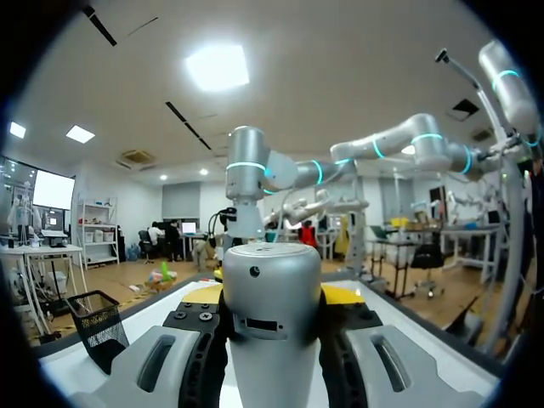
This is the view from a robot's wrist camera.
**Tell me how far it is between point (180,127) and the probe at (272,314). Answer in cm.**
roughly 328.6 cm

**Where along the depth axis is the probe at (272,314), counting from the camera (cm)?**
roughly 6.8 cm

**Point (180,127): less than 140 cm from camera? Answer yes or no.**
no

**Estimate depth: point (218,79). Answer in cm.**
roughly 155.2 cm

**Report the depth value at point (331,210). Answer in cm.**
roughly 181.3 cm

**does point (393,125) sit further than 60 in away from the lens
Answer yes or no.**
yes

